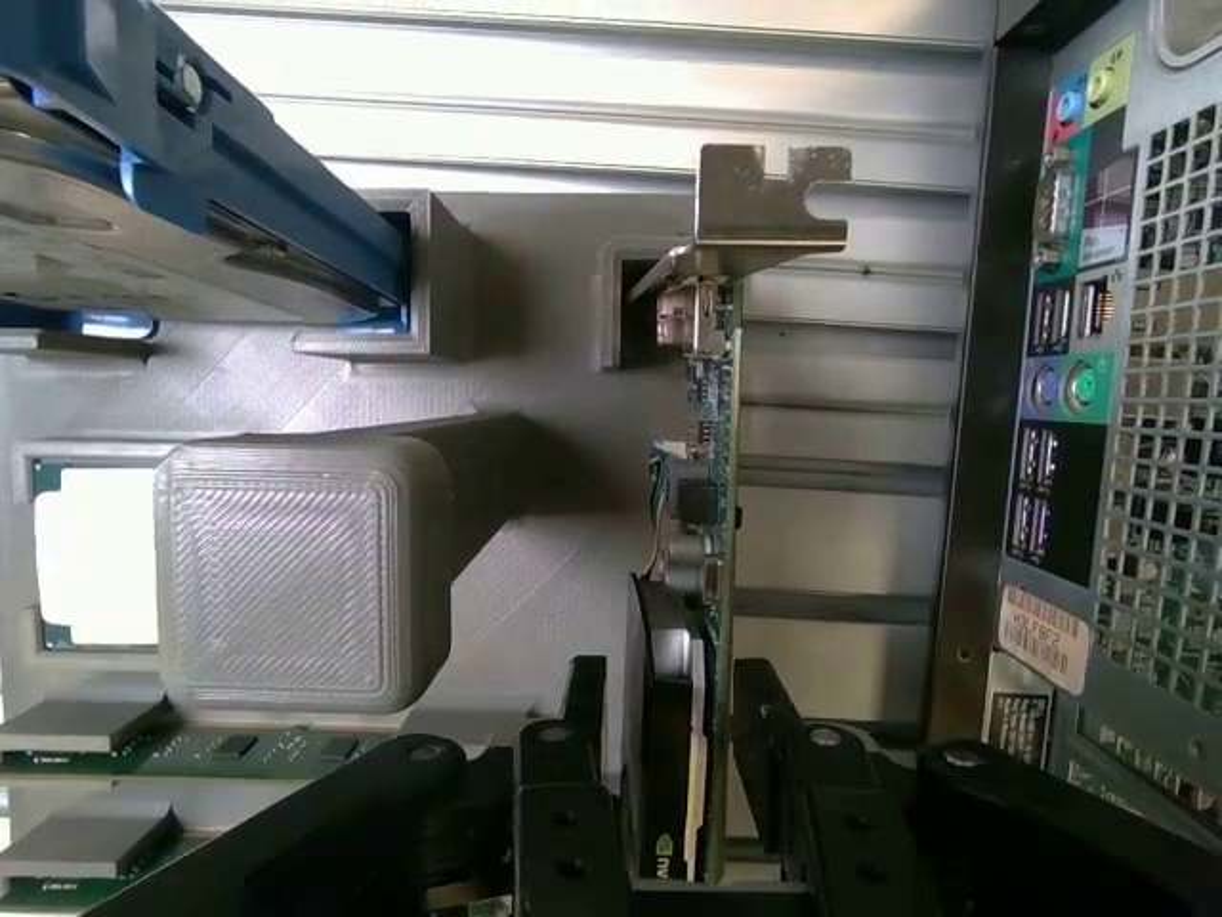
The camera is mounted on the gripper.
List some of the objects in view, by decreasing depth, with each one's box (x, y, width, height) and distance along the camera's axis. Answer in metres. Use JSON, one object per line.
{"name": "green RAM module", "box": [0, 724, 391, 57], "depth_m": 0.209}
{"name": "gray plastic box", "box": [157, 432, 296, 281], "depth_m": 0.075}

